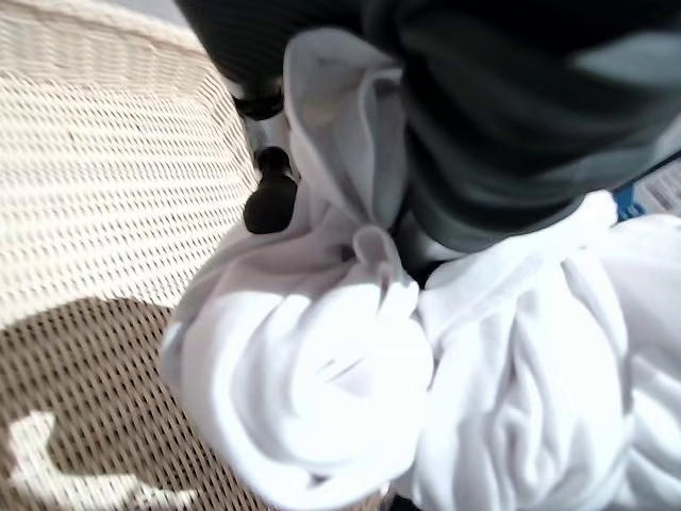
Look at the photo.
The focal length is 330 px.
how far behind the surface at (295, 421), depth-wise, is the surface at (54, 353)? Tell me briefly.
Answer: Just about 0.134 metres.
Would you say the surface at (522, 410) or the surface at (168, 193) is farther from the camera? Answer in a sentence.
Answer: I'd go with the surface at (168, 193).
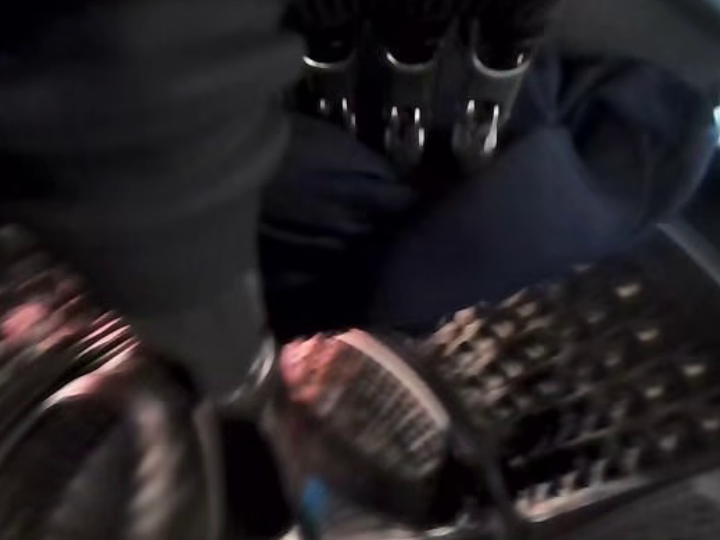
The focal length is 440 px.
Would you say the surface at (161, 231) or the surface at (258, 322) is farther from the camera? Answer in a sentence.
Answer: I'd go with the surface at (258, 322).
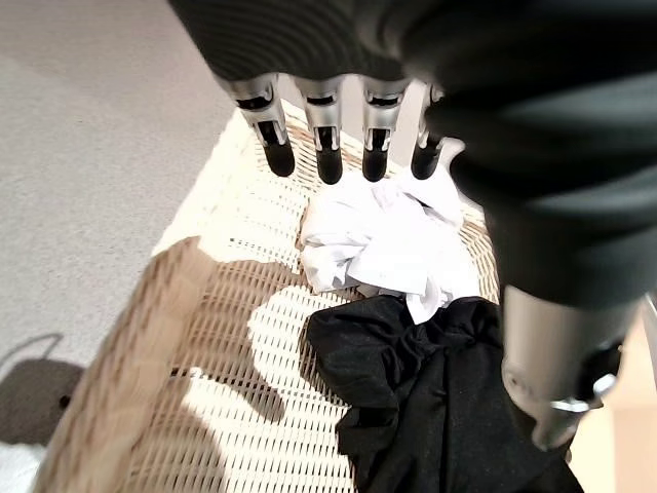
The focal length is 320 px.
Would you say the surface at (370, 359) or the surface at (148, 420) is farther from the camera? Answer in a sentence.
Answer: I'd go with the surface at (370, 359).
